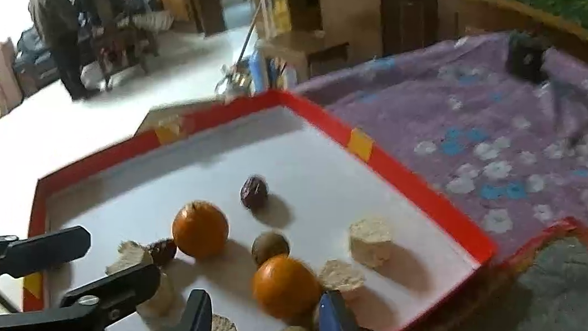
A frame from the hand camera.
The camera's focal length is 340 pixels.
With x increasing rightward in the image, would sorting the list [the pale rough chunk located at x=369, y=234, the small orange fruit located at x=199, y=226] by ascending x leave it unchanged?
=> No.
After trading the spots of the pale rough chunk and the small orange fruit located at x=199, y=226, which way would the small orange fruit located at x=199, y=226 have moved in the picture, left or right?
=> Right.
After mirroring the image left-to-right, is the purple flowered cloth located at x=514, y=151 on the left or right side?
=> Left.
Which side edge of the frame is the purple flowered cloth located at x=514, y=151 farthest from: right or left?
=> Left.
